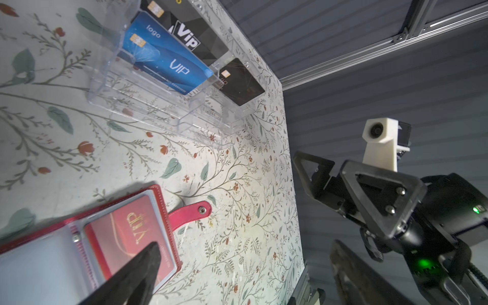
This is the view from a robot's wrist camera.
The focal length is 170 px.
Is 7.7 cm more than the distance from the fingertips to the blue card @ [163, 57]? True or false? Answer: false
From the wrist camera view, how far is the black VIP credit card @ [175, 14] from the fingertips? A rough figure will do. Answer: approximately 19 cm
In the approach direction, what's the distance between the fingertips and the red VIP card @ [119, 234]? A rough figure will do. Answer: approximately 4 cm
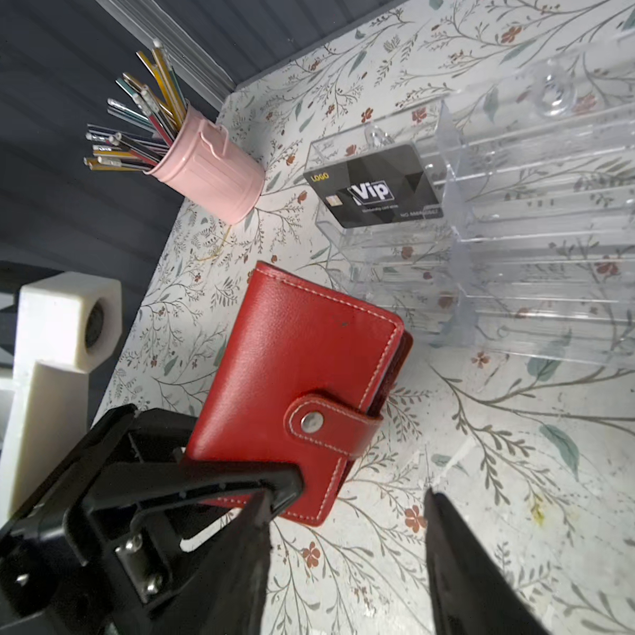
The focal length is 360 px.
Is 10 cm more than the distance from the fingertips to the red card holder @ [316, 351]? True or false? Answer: true
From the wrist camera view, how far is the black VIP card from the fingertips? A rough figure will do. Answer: approximately 18 cm
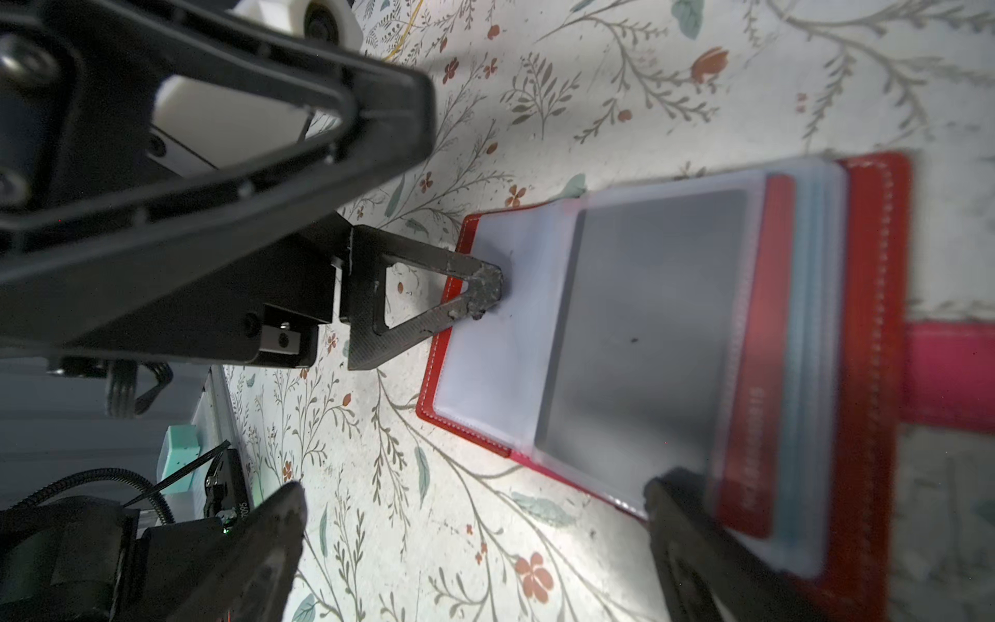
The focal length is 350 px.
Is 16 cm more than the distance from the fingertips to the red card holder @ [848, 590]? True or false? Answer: true
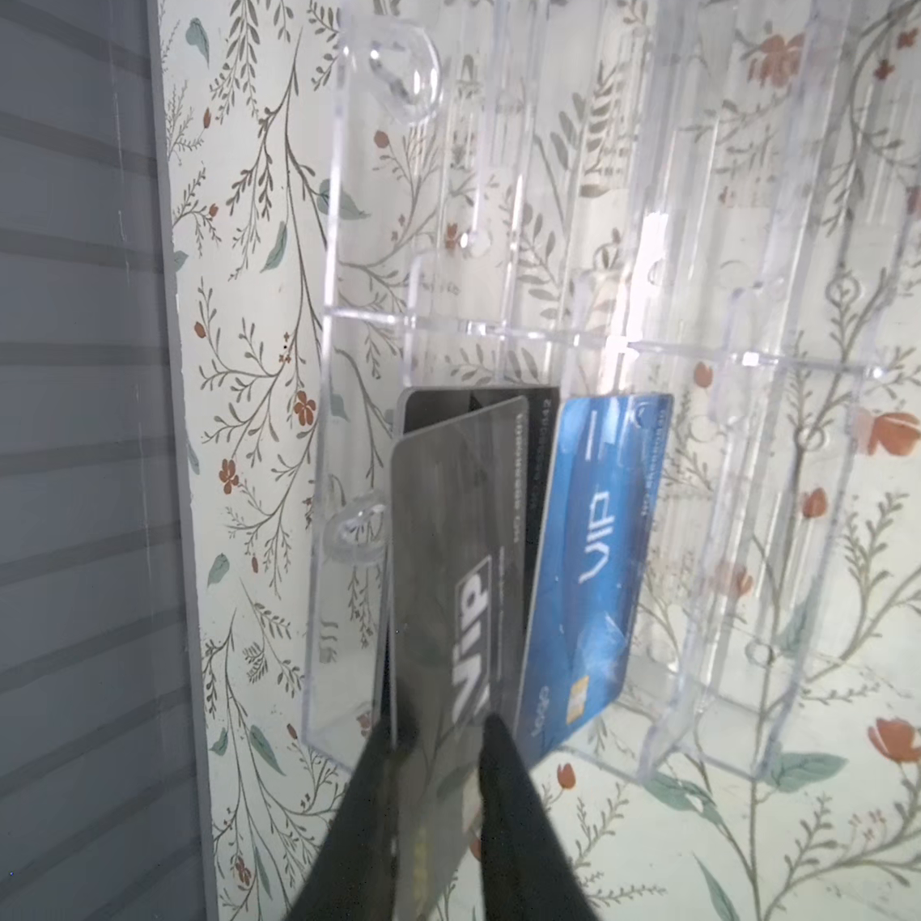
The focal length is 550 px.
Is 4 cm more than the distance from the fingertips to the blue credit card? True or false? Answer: false
